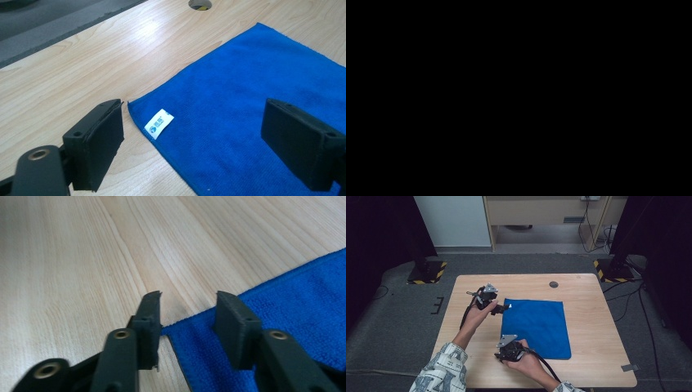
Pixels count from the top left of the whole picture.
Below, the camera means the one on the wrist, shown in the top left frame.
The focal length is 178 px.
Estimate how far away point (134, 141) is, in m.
0.21
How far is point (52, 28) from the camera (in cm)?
124.2
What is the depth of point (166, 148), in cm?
20.2
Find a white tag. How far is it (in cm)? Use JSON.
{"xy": [158, 122], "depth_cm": 21.8}
